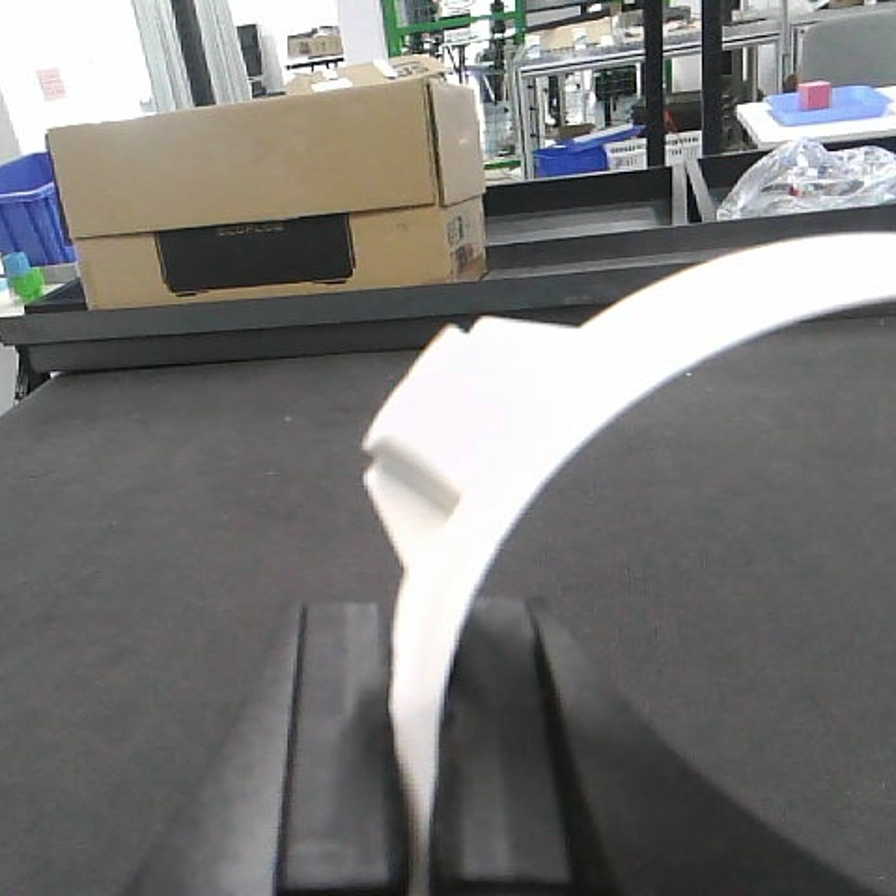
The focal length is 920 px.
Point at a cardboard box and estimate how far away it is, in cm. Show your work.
Location: (336, 191)
Endpoints: (66, 213), (483, 175)
Size in pixels = sqrt((483 - 66)^2 + (213 - 175)^2) = 419 px
Real size: about 49.0 cm
Depth = focal length * real size / size in pixels = 920 * 49.0 / 419 = 107.6 cm
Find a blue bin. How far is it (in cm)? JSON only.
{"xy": [0, 210], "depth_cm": 171.6}
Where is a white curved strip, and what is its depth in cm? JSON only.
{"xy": [499, 402], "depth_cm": 9.7}
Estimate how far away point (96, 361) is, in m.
1.15
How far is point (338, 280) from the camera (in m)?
1.05
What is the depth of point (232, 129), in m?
1.01
